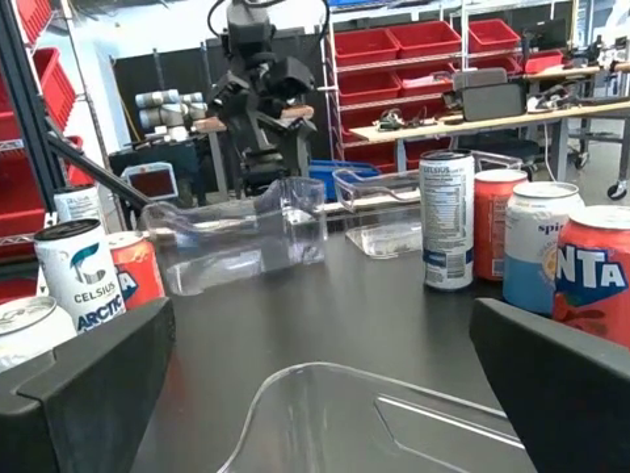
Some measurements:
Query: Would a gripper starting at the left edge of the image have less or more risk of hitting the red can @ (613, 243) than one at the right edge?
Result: less
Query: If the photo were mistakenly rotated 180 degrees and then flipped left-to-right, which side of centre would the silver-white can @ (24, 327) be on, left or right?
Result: left
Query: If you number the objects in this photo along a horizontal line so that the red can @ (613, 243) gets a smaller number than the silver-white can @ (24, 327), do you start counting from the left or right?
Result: right
